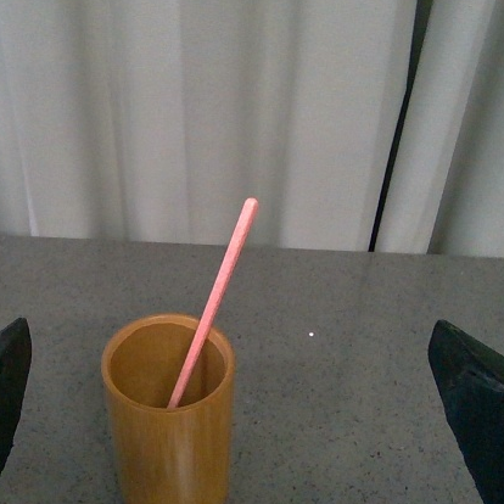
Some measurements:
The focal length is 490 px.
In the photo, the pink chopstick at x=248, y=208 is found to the right of the gripper.
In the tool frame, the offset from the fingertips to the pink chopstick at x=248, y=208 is 3.0 centimeters to the right, 6.0 centimeters down and 16.5 centimeters forward.
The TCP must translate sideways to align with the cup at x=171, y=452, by 1.4 centimeters to the left.
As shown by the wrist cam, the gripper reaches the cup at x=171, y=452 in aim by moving down.
